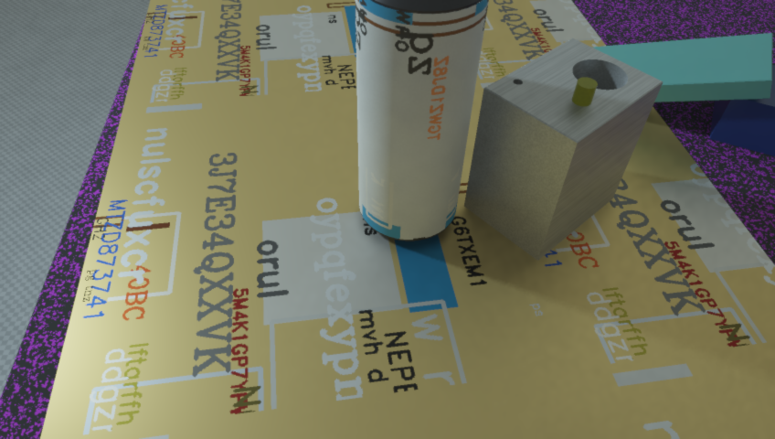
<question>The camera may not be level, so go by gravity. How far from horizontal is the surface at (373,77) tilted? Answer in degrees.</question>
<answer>90</answer>
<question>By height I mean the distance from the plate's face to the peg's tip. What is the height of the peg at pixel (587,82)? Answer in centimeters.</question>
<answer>1</answer>
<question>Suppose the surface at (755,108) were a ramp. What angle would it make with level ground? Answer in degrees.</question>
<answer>90</answer>
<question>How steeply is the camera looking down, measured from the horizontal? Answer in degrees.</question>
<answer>47</answer>
